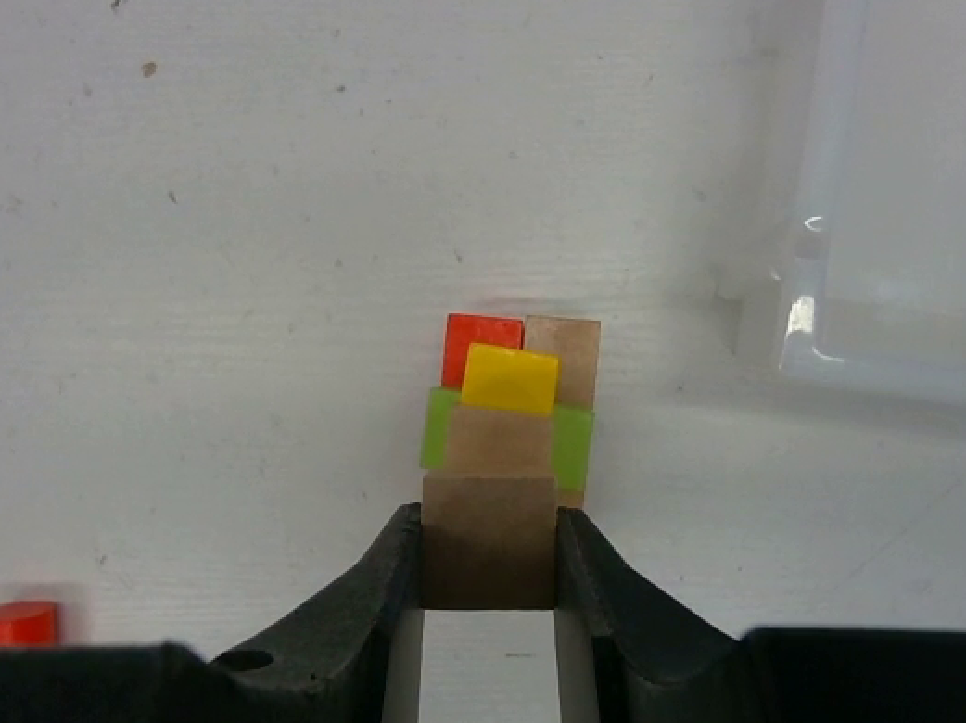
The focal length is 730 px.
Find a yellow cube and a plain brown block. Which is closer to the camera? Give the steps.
Yellow cube: pixel (514, 380), depth ≈ 18.9 cm
Plain brown block: pixel (490, 525), depth ≈ 13.4 cm
Comparison: 13.4 < 18.9
Closer to the camera: plain brown block
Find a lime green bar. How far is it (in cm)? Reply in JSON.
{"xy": [571, 423], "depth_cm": 21.1}
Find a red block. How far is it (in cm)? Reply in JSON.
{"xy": [501, 327], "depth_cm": 24.0}
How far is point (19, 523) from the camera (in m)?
0.274
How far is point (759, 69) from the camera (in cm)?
25.8
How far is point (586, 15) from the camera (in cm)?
25.9
